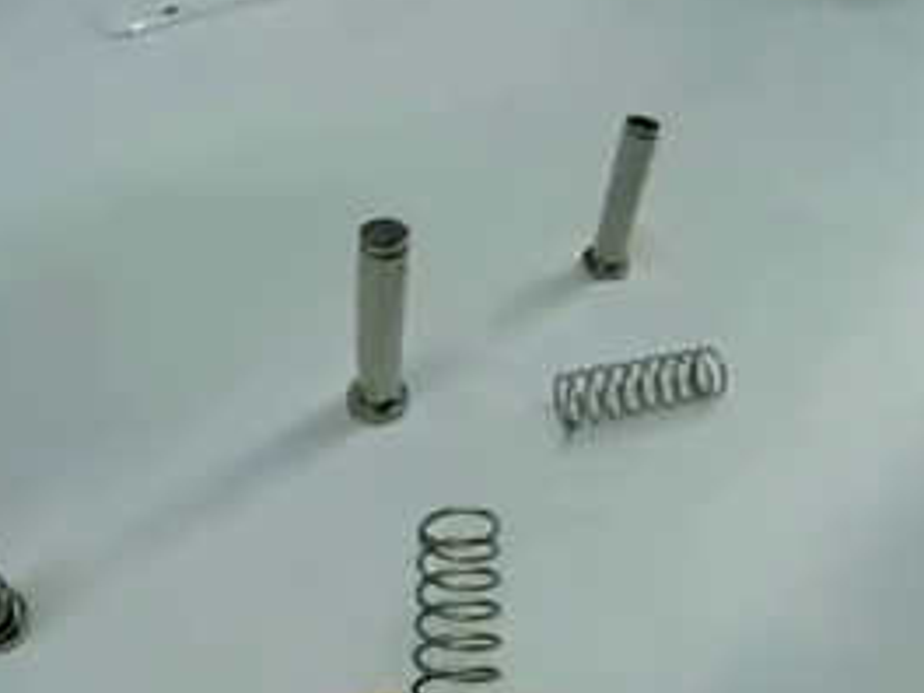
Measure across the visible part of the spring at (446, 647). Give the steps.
Real size ≈ 2.0 cm
Opposite edges: (414, 647), (502, 647)
Size in pixels = 502 − 414 = 88 px
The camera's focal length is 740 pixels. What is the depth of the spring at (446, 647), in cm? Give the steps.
Depth = focal length × real size / size in pixels = 740 × 2.0 / 88 = 16.8 cm
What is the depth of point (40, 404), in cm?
19.2
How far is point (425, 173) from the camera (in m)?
0.291
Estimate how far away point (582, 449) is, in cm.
20.3
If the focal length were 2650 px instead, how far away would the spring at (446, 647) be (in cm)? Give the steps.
Depth = focal length × real size / size in pixels = 2650 × 2.0 / 88 = 60.2 cm
